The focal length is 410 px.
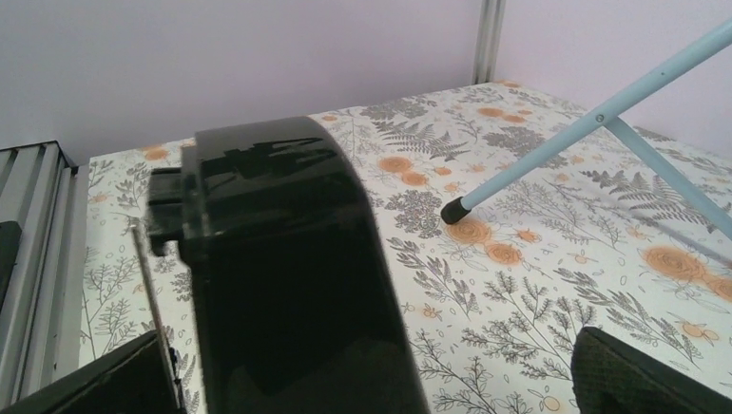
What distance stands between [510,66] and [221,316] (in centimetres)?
82.3

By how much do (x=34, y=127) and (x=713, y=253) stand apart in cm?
76.6

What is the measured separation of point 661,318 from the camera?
29.0 centimetres

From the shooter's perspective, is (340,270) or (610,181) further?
(610,181)

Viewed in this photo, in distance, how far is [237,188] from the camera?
6.4 centimetres

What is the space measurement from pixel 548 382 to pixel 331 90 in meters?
0.563

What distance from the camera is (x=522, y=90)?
2.401 ft

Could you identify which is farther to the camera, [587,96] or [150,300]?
[587,96]

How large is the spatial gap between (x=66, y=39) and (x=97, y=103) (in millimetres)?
82

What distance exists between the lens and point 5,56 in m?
0.479

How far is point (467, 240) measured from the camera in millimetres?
369

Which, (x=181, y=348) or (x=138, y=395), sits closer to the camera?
(x=138, y=395)

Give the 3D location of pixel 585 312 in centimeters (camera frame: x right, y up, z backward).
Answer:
(16.1, -7.8, -29.6)

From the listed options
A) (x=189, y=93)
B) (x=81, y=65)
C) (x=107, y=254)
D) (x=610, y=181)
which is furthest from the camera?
(x=189, y=93)

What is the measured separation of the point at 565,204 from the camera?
417mm

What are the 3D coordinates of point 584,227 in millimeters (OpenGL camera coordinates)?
(208, -19, -385)

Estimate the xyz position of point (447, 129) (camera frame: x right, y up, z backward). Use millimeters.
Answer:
(116, 110, -583)

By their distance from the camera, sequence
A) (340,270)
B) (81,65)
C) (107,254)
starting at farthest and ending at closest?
(81,65) → (107,254) → (340,270)

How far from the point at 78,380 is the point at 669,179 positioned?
1.173 ft

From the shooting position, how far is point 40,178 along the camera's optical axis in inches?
18.28

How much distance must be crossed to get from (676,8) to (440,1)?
1.129ft

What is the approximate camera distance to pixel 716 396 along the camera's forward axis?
0.062 meters

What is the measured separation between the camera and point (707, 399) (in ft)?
0.200
